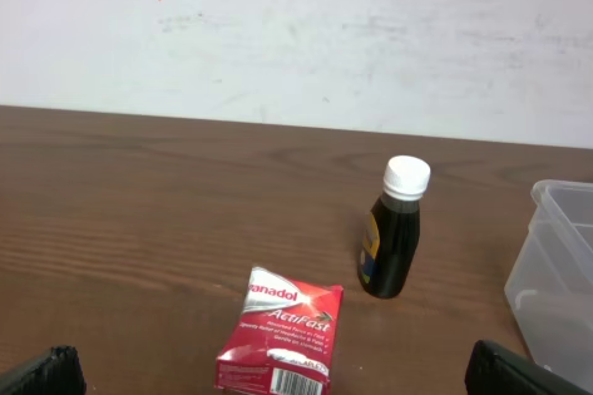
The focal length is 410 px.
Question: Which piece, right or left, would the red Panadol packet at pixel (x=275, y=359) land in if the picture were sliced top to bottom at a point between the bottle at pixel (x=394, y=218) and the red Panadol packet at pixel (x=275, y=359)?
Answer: left

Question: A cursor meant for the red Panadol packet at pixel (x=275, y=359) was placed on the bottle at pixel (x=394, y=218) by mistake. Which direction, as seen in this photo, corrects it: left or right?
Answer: left

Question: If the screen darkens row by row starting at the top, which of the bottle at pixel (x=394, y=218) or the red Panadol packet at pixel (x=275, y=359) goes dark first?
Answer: the bottle

